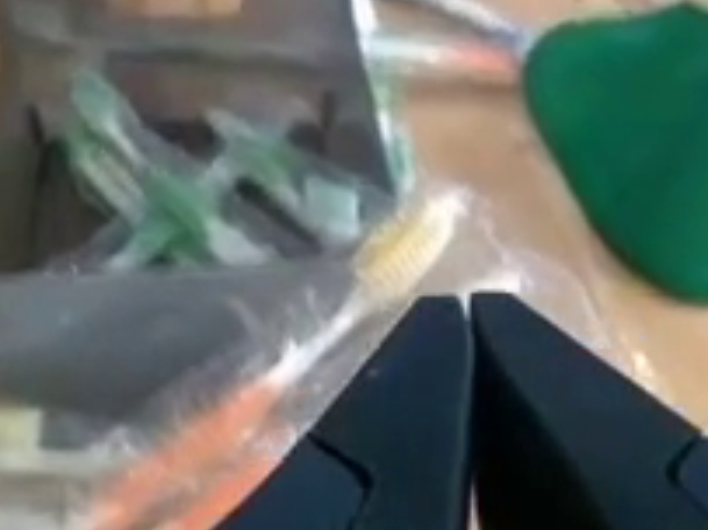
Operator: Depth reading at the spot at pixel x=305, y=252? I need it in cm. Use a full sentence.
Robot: The distance from the camera to the spot at pixel x=305, y=252 is 36.1 cm.
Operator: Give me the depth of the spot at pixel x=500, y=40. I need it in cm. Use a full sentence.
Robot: The image puts the spot at pixel x=500, y=40 at a depth of 54.7 cm.
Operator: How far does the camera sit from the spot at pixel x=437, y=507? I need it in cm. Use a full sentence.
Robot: Seen from the camera, the spot at pixel x=437, y=507 lies at a depth of 6.5 cm.
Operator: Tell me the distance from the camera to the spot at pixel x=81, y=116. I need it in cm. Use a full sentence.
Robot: In this image, the depth of the spot at pixel x=81, y=116 is roughly 46.7 cm.
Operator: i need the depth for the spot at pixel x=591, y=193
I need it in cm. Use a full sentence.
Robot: The depth of the spot at pixel x=591, y=193 is 45.7 cm.
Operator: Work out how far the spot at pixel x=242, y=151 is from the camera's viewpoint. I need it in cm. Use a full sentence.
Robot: In this image, the depth of the spot at pixel x=242, y=151 is roughly 43.2 cm.
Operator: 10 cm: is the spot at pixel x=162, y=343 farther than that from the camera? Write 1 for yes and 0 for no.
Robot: 1
